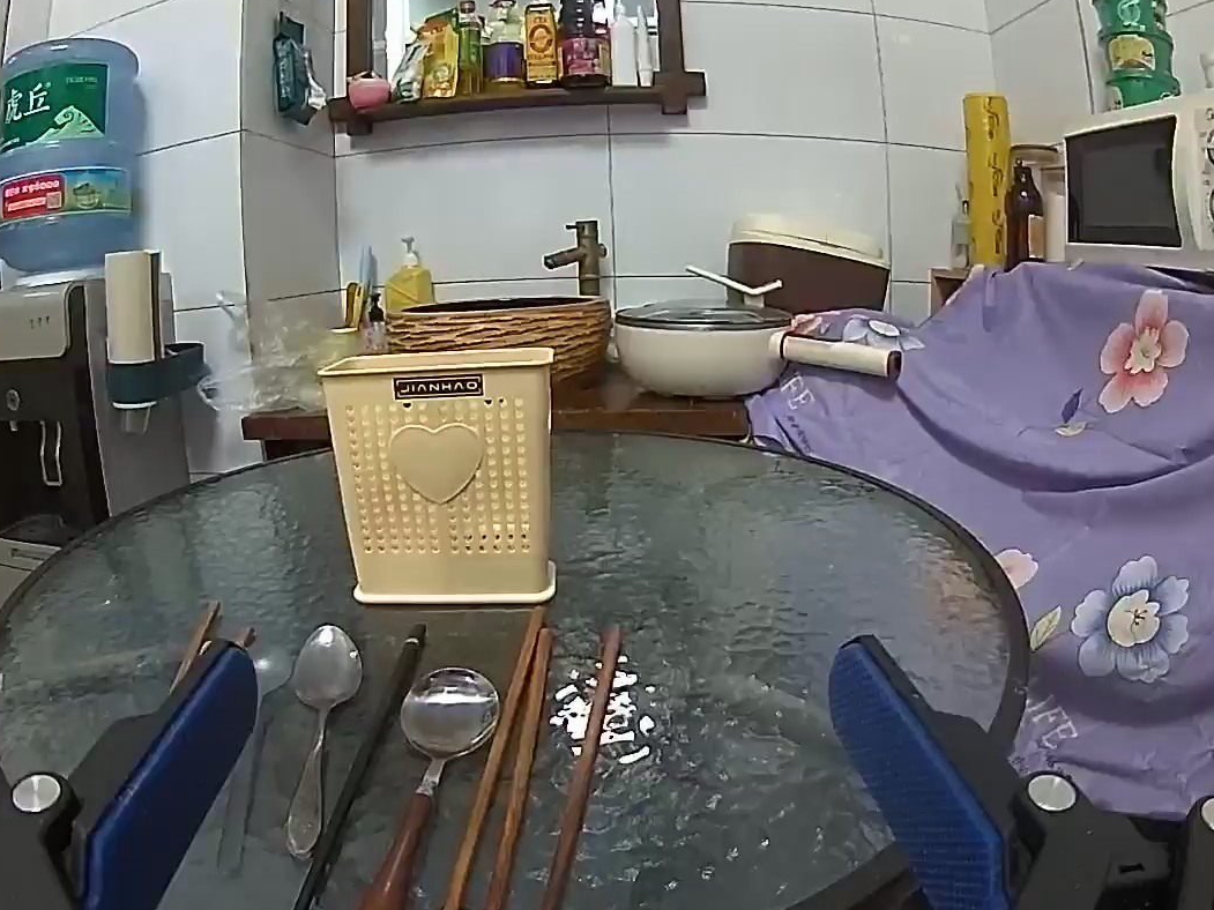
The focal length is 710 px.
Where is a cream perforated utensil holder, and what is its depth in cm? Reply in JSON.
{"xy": [439, 437], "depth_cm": 42.9}
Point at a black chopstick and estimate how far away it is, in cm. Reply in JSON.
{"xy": [414, 646], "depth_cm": 39.5}
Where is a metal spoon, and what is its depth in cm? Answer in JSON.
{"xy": [324, 677], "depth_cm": 34.8}
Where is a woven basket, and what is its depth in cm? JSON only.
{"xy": [574, 327], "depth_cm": 110.2}
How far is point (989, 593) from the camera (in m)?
0.409
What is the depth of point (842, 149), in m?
1.312
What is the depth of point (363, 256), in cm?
143.9
